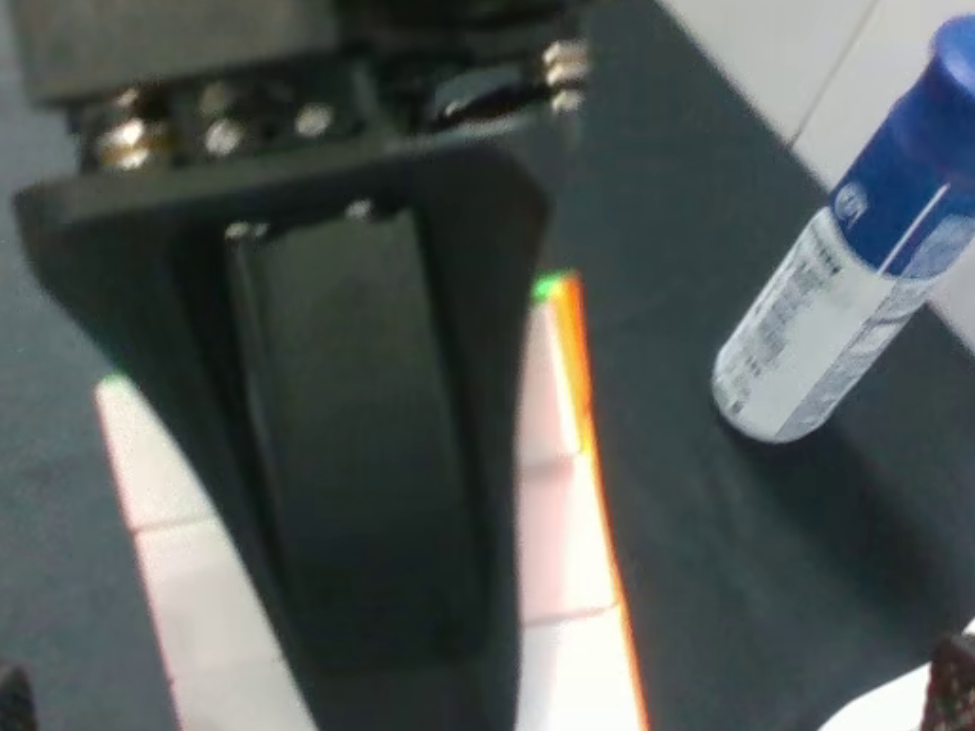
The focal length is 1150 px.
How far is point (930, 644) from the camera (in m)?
0.425
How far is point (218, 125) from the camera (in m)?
0.112
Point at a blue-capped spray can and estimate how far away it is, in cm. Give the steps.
Location: (862, 264)
Edge pixels: (831, 192), (945, 270)
Span in pixels = √((945 - 831)² + (270 - 192)²) = 138 px
Physical span ≈ 4.4 cm
Distance from the camera = focal length · physical span / span in pixels = 1150 · 4.4 / 138 = 36.7 cm
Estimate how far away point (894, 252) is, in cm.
36.7
